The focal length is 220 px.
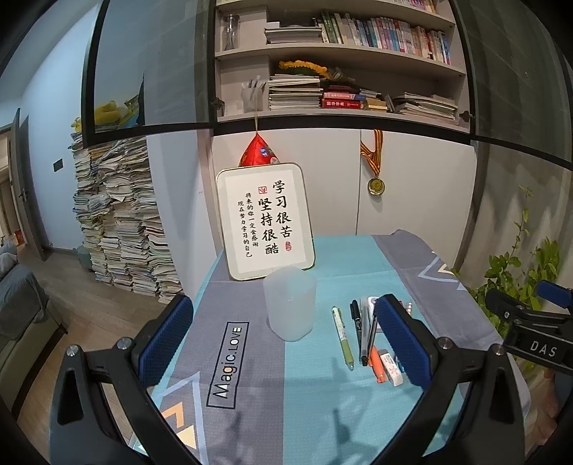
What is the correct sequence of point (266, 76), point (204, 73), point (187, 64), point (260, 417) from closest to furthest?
point (260, 417)
point (187, 64)
point (204, 73)
point (266, 76)

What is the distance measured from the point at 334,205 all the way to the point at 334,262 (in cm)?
31.2

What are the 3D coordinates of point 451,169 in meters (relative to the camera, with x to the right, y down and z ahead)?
(0.632, -0.246, 0.645)

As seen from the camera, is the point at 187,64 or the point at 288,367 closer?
the point at 288,367

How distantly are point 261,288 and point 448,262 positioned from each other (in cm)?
89.1

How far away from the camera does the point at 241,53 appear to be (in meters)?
0.57

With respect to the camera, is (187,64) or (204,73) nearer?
(187,64)

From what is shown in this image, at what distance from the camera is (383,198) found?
73.0 centimetres

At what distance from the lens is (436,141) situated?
61.2 centimetres

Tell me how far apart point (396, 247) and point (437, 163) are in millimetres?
407

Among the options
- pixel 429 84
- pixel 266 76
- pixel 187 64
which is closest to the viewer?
pixel 187 64

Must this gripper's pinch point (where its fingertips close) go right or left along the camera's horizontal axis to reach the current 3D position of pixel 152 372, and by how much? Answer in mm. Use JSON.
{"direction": "left", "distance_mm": 51}

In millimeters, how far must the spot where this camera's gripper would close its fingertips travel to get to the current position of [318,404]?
199

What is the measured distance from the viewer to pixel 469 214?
71.6 centimetres

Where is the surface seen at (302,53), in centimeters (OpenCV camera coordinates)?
(5.6, -66.2, 60.8)

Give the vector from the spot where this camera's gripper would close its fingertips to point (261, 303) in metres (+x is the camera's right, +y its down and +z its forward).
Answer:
(-0.047, 0.095, 0.259)

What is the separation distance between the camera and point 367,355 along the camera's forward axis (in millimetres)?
263

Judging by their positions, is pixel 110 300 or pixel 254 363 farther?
pixel 110 300

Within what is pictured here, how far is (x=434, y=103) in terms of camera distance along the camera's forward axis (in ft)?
2.09

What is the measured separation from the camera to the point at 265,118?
0.67 m

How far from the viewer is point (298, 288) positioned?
1.058ft

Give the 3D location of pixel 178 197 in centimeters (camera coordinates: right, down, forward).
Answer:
(-39.8, -13.0, 72.9)

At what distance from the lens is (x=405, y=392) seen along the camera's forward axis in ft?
0.66

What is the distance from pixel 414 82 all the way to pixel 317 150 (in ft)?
2.19

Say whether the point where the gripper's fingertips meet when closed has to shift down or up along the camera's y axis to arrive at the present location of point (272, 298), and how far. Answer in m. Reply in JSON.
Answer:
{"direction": "down", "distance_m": 0.052}

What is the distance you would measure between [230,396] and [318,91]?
0.84 m

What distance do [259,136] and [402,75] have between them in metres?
0.75
